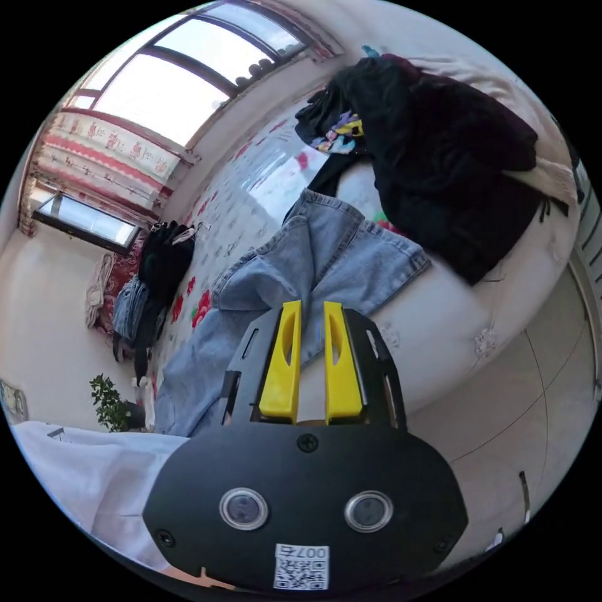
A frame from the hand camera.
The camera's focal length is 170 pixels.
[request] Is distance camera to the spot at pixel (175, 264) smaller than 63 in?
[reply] yep
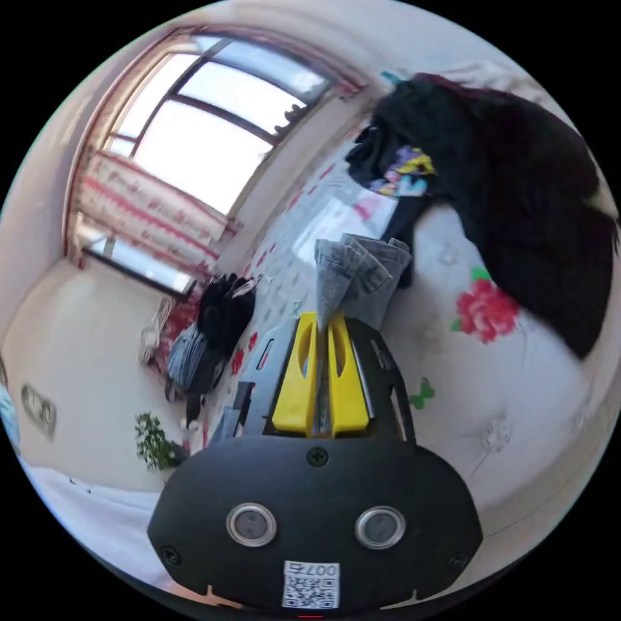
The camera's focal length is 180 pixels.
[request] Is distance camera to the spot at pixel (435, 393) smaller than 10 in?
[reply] yep
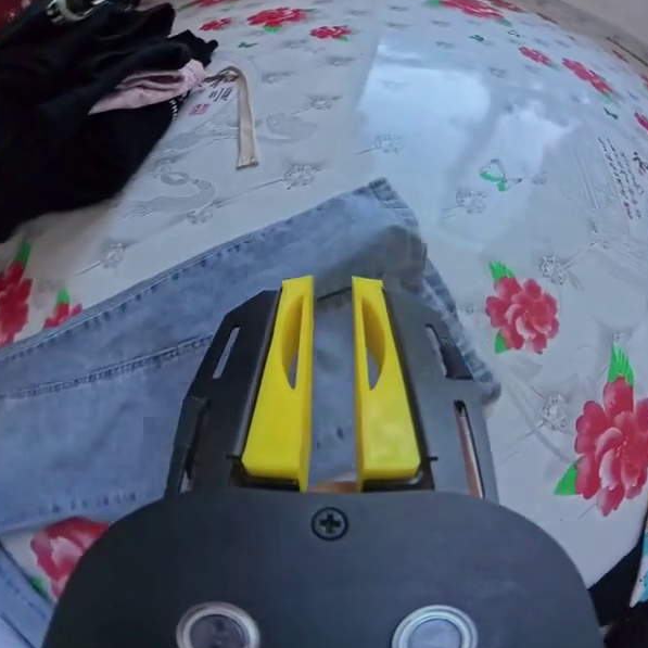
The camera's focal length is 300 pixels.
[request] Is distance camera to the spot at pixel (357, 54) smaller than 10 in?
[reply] nope
